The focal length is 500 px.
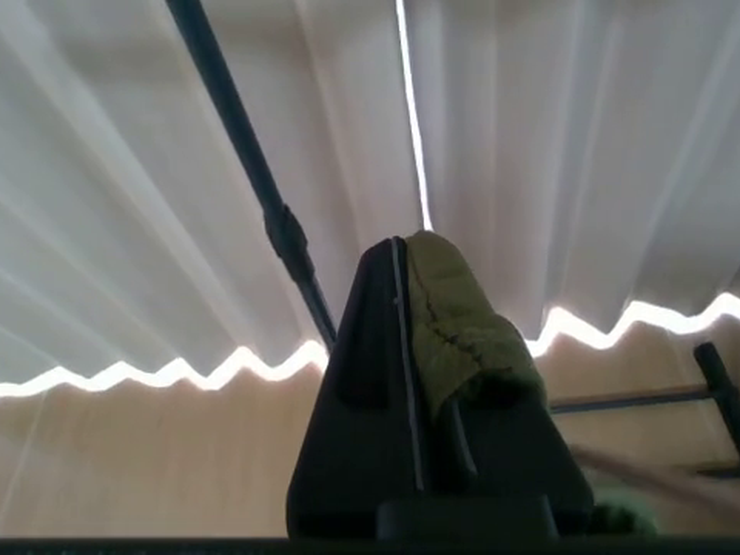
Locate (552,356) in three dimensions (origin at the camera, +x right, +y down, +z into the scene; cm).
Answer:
(42.8, 18.7, 117.3)

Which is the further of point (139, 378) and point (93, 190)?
point (139, 378)

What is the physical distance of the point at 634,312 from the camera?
45.13 inches

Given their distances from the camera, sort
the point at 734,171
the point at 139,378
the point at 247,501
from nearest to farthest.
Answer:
the point at 734,171 < the point at 247,501 < the point at 139,378

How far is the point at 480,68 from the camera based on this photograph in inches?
25.35

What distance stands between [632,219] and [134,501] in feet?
3.917

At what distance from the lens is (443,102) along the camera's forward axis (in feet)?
2.219

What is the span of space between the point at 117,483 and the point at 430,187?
996 mm

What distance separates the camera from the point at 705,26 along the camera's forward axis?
59.9cm

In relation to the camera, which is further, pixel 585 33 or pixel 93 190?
pixel 93 190

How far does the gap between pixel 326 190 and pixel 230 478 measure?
717mm

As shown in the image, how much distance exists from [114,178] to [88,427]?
77.3 cm

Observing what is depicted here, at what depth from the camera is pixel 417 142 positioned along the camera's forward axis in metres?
0.732

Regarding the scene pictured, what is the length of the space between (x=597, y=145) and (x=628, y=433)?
2.115ft

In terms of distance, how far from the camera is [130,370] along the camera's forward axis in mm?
1297

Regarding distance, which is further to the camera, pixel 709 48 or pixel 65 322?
pixel 65 322

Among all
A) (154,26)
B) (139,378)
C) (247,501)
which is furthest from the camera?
(139,378)

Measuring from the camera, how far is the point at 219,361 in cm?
125.1

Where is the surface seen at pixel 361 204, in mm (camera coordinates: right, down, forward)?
(-15, -124, 852)

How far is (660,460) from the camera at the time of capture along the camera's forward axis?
3.321 ft

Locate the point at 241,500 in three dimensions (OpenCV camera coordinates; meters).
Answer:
(-0.284, 0.492, 1.098)

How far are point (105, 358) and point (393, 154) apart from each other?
3.071ft

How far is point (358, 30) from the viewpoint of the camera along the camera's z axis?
0.598 m
